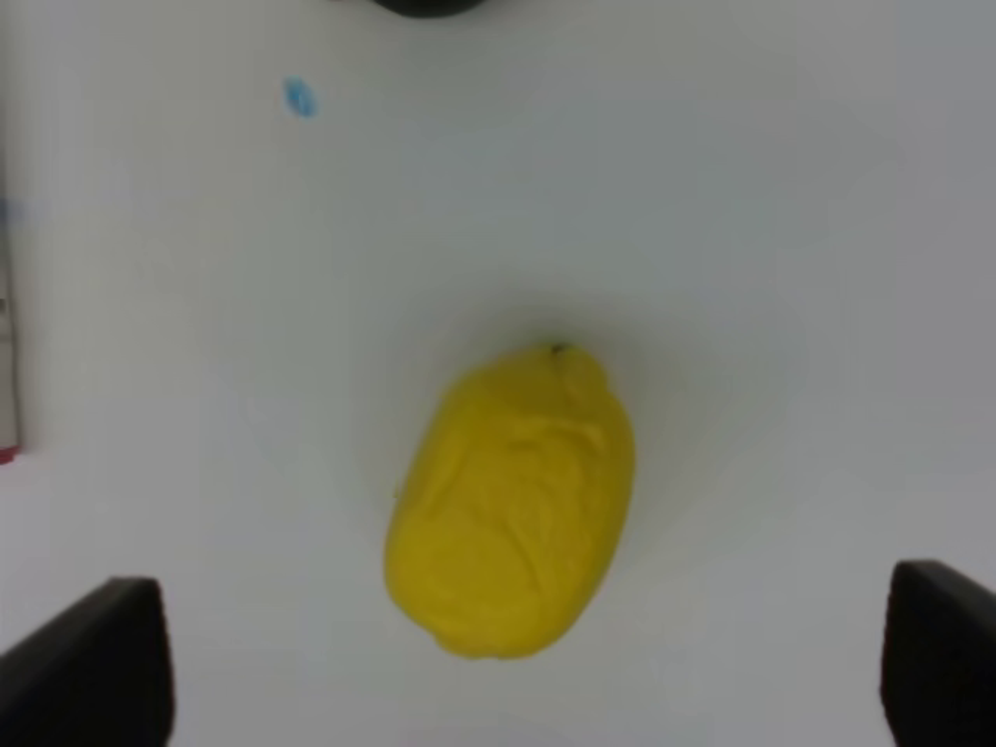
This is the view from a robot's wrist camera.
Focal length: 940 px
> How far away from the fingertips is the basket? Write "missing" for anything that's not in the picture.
missing
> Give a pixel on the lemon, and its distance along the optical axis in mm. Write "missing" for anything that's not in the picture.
(512, 498), 233 millimetres
